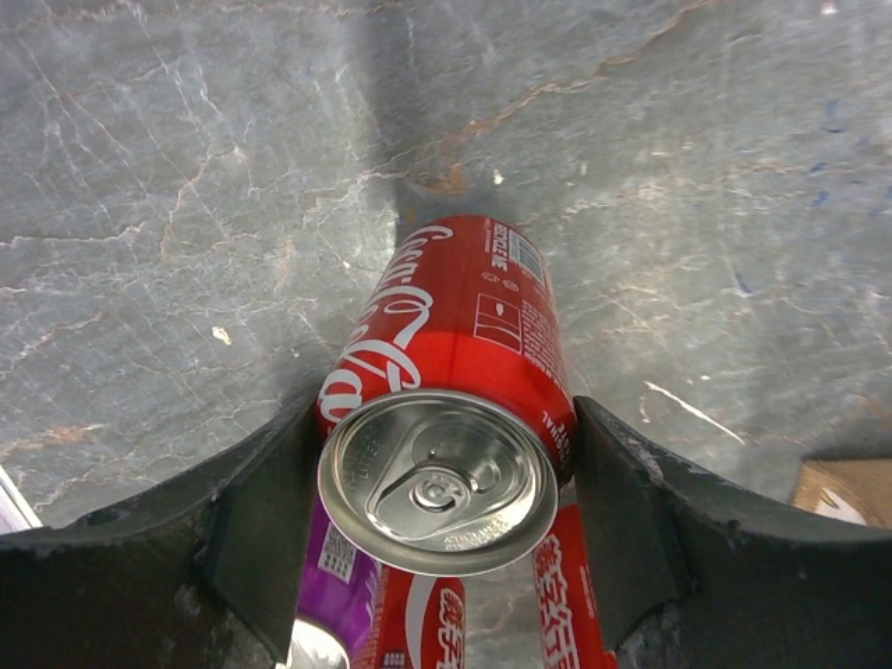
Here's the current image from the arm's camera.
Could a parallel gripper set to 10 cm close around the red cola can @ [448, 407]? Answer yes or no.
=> Yes
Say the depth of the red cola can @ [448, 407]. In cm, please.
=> 11.3
